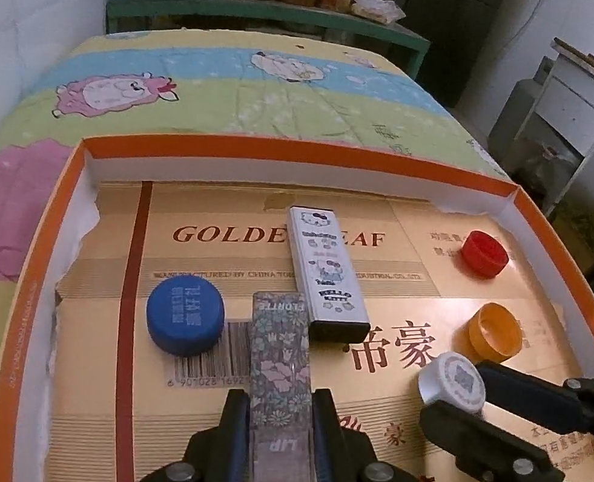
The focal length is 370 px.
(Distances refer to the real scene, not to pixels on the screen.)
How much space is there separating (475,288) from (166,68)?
354 mm

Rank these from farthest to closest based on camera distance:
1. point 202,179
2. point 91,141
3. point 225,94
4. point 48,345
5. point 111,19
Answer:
point 111,19
point 225,94
point 202,179
point 91,141
point 48,345

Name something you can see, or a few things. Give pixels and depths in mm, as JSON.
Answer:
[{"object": "cartoon-print quilt", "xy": [225, 87], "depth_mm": 326}, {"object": "floral lip-product box", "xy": [279, 366], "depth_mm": 115}, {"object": "shallow orange-rimmed tray", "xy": [8, 342], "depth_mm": 88}, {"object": "white Hello Kitty box", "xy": [325, 273], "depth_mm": 154}, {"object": "blue cap", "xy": [185, 317], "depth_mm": 123}]

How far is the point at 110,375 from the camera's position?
11.3 centimetres

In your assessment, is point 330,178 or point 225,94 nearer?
point 330,178

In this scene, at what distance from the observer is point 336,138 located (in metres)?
0.289

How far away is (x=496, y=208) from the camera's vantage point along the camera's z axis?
25.8cm

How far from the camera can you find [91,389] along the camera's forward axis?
10.7cm

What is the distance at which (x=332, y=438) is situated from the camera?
0.085 metres

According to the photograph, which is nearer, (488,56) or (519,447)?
(519,447)

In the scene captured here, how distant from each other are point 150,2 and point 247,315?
84.2 cm

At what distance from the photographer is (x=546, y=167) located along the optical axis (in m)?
1.236

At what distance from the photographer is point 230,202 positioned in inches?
7.87

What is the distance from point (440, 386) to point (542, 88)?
4.859 ft

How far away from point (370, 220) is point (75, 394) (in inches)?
6.96

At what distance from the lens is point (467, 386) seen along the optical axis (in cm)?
12.9

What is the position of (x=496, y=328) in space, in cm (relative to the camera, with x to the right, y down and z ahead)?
(10.2, 4.1, 16.6)

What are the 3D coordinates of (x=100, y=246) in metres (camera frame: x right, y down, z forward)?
(-0.093, 0.000, 0.159)
